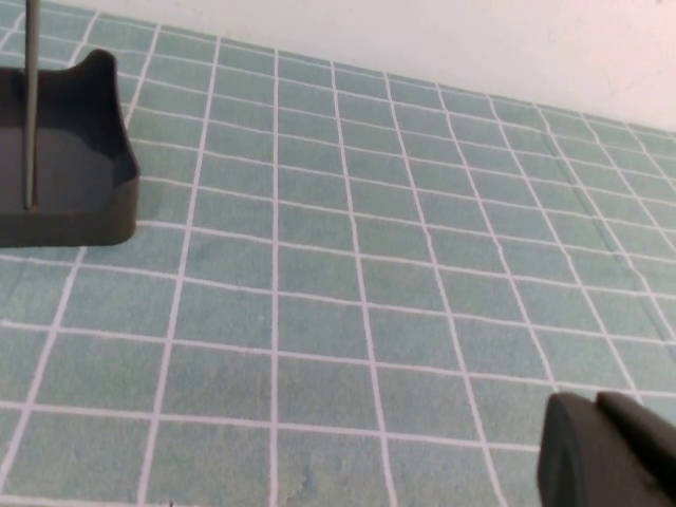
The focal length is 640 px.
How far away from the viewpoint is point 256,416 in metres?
0.276

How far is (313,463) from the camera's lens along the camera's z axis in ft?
0.879

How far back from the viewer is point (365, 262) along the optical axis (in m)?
0.369

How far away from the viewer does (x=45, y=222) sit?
304mm

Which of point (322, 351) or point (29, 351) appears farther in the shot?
point (322, 351)

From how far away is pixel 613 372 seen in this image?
35.7 cm

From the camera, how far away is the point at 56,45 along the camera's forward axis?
17.99 inches

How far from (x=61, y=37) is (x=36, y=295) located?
25.7 centimetres

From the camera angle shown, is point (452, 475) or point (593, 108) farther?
point (593, 108)

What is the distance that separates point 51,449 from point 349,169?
10.26 inches

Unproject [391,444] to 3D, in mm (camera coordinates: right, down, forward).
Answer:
(24, 78, 285)

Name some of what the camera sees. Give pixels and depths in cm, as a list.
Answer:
- rack [63,158]: 36.5 cm

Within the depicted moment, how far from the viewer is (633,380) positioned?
0.356 meters

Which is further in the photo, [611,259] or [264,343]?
[611,259]

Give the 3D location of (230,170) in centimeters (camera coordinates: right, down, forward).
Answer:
(-6.6, -6.0, 39.9)

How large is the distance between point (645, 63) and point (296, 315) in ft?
1.458

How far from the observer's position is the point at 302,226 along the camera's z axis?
14.86 inches

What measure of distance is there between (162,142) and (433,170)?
0.617ft
